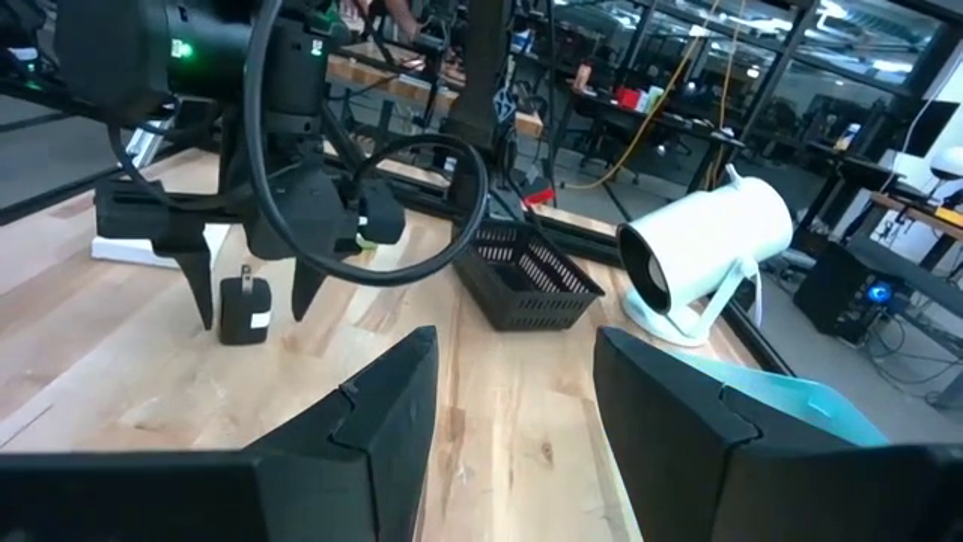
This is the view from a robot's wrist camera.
Compared with the fingertips, the cube seen at <244, 318> sits off to the side by seventeen centimetres left.
Measured along the approach axis, the fingertips are short of the cube seen at <244, 318> by twenty centimetres.
